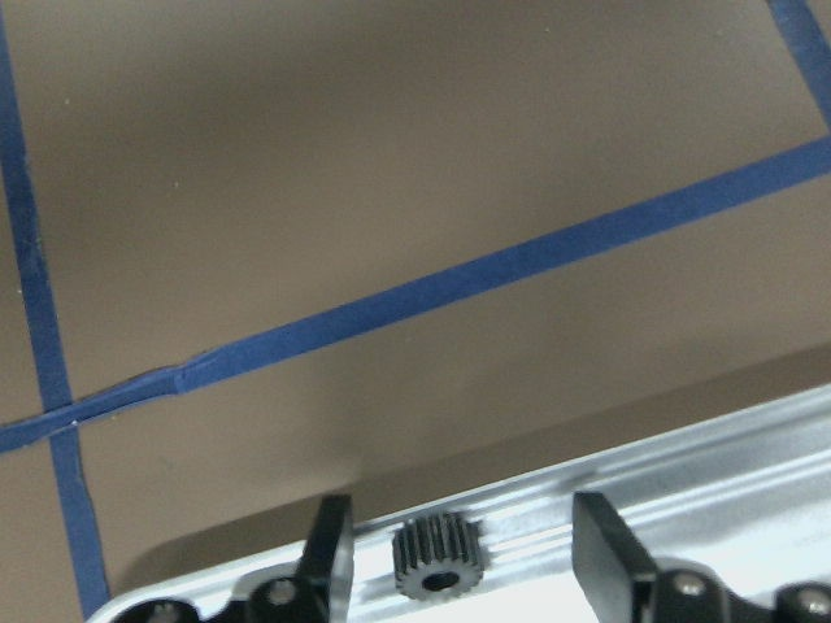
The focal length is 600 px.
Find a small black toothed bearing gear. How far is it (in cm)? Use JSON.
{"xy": [436, 552], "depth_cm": 14.9}
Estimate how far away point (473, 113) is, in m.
0.182
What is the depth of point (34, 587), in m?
0.178
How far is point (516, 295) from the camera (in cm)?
17.0
